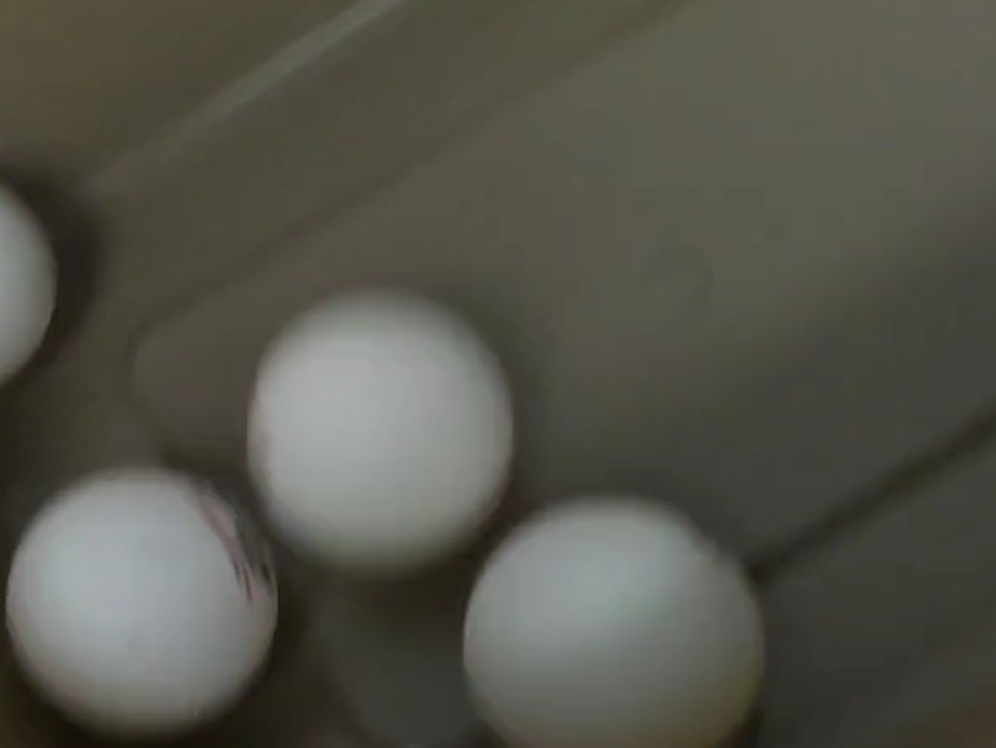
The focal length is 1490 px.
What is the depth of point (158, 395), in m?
0.251
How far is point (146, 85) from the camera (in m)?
0.258
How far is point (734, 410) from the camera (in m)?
0.230
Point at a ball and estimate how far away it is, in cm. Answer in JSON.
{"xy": [612, 636], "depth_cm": 18.8}
